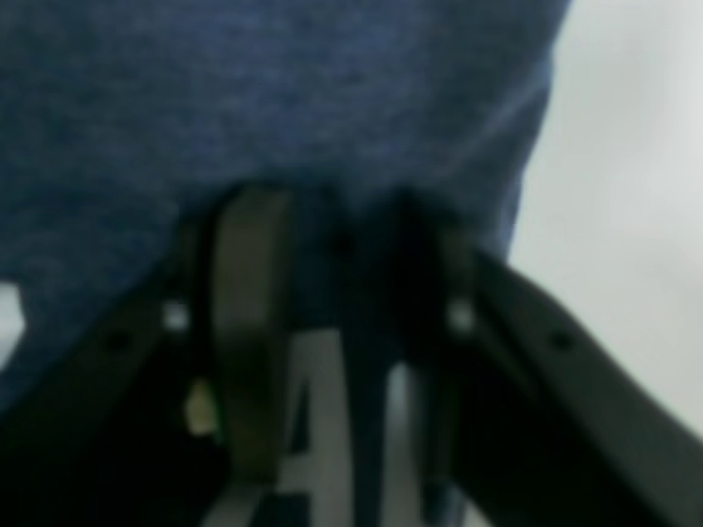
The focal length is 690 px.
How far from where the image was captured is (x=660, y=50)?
0.425 feet

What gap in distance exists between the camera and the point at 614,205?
0.409ft

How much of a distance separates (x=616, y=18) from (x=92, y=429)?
0.386 feet

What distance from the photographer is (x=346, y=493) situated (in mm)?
104

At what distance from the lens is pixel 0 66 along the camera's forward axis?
4.62 inches

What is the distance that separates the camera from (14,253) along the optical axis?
0.12 meters

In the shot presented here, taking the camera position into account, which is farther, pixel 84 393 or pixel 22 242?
pixel 22 242

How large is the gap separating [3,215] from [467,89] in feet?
0.27

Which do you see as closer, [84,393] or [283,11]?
[84,393]

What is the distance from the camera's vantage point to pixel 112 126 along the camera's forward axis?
0.376ft

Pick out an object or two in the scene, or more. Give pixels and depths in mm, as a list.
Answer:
- T-shirt (238,11): 114 mm

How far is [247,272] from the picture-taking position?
8.8 centimetres

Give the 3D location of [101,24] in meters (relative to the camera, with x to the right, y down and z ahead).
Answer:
(-0.042, -0.040, 0.114)

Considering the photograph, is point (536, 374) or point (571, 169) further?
point (571, 169)

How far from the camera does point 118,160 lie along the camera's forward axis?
115mm

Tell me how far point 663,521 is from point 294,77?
84mm

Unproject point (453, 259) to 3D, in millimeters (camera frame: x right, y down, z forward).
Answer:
(13, 0, 91)

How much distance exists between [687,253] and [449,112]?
4.9 centimetres
